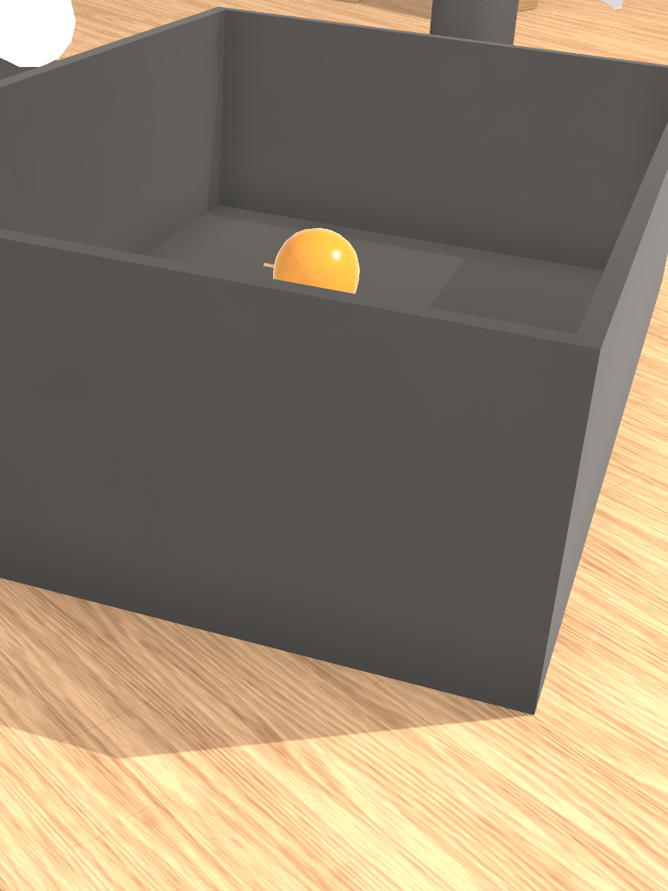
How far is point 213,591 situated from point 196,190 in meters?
0.589

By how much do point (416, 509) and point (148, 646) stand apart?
14.1cm

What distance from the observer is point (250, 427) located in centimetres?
53.7

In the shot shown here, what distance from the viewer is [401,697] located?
1.831 feet

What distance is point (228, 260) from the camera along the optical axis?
3.361ft

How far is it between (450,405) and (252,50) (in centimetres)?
66.7

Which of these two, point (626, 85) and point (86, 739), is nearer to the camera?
point (86, 739)

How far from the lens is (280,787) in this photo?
503mm

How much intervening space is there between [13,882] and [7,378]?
216 millimetres

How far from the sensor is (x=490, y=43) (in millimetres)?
1022

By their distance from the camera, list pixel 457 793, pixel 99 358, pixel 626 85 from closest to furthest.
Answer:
pixel 457 793 < pixel 99 358 < pixel 626 85

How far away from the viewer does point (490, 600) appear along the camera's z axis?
53.6cm

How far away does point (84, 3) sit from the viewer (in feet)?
6.718

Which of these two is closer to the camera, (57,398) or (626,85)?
(57,398)

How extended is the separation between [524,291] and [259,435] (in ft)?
1.701

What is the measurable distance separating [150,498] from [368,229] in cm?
59.7

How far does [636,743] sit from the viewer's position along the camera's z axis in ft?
1.779

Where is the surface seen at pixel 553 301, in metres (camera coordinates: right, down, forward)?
(0.169, -0.111, 0.996)

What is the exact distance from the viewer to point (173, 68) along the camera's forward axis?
3.283 feet

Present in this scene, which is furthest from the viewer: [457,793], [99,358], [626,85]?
[626,85]

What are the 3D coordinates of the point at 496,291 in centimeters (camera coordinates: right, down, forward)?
(12.6, -11.9, 100.5)

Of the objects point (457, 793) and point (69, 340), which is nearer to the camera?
point (457, 793)

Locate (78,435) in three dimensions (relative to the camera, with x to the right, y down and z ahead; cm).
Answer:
(-11.2, -0.4, 56.6)
